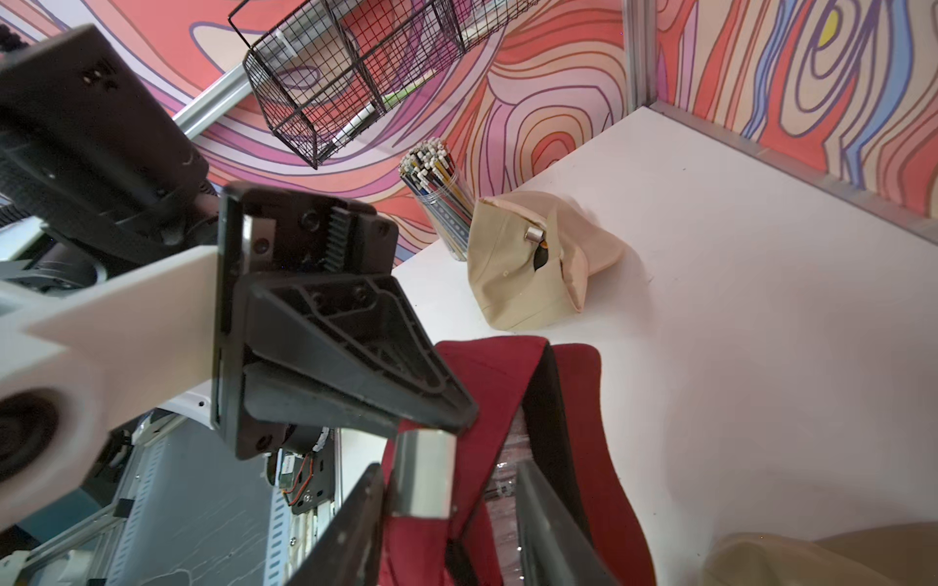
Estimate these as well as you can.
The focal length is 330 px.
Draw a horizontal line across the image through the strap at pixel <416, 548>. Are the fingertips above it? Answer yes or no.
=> Yes.
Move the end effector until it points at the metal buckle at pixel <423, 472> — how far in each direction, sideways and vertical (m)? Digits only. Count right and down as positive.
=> -0.008, -0.009
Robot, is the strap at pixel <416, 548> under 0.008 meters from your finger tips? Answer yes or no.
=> No.
